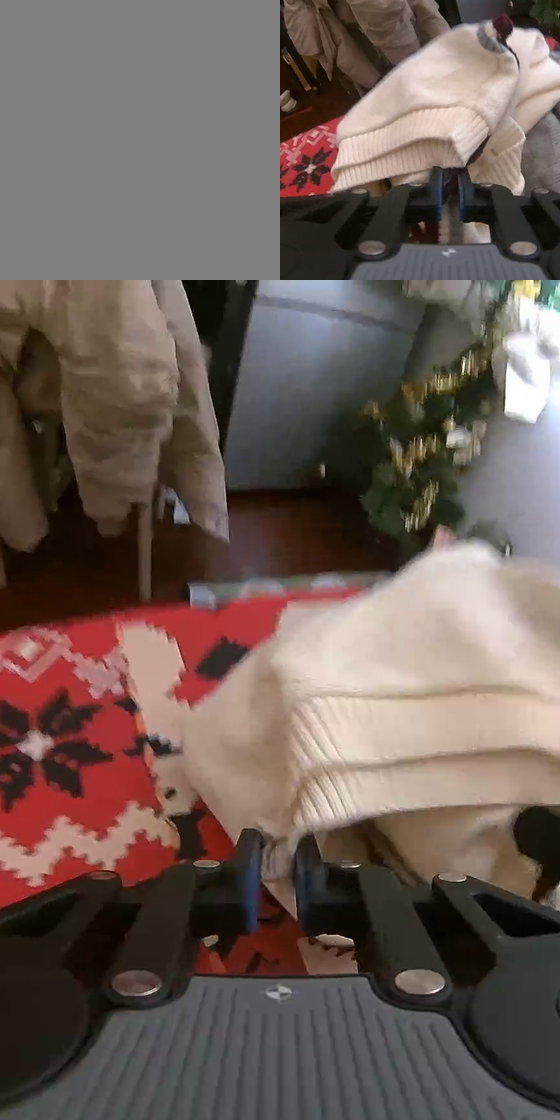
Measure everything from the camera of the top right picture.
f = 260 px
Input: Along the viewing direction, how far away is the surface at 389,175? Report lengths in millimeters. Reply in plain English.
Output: The surface at 389,175 sits 137 millimeters from the camera.
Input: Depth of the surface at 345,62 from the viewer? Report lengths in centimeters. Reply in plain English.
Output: The z-distance from the camera to the surface at 345,62 is 91.3 centimeters.
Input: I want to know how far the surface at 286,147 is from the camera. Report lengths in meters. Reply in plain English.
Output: The camera is separated from the surface at 286,147 by 0.334 meters.
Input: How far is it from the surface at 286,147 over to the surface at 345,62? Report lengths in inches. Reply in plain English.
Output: The segment joining the surface at 286,147 and the surface at 345,62 has a length of 25.9 inches.
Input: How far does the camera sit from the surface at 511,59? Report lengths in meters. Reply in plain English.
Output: From the lens, the surface at 511,59 is about 0.127 meters away.
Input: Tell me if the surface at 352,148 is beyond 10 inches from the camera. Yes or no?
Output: no
